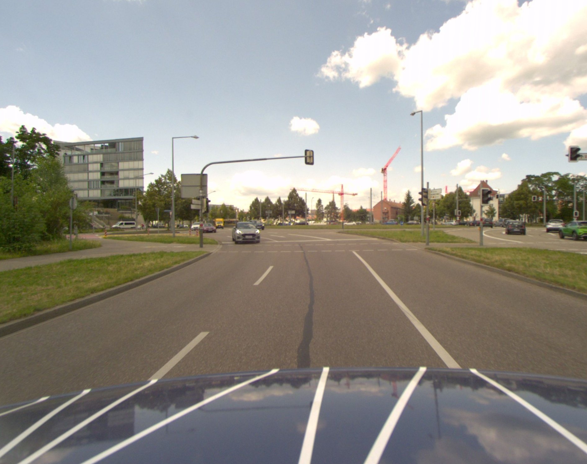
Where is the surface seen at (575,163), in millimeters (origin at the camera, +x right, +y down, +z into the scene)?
(17227, -4176, 15435)

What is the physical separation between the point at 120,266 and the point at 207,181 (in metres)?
8.95

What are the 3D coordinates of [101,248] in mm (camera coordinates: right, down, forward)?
(-11395, 949, 18805)

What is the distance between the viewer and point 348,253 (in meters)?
13.9

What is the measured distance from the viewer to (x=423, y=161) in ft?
65.8

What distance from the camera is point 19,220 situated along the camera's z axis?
1362 cm

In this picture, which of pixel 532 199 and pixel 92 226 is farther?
pixel 532 199

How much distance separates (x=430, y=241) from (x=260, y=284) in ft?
45.8

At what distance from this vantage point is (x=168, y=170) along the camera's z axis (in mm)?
67317

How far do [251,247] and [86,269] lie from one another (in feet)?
30.7

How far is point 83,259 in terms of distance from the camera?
44.8 ft

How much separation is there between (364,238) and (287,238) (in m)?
6.85

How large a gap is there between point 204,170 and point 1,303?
12976 mm

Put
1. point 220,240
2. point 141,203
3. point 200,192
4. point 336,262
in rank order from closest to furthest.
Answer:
point 336,262 < point 200,192 < point 220,240 < point 141,203

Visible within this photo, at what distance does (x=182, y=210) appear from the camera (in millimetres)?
66626

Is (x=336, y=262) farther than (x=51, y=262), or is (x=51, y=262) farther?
(x=51, y=262)

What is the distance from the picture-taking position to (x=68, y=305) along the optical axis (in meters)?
6.23

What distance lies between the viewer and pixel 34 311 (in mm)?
5951

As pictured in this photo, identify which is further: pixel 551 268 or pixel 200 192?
pixel 200 192

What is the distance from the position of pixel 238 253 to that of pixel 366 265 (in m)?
8.00

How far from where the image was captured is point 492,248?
46.5ft

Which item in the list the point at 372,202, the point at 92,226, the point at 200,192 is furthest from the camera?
the point at 372,202

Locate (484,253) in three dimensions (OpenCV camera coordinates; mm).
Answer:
(8117, 923, 11271)
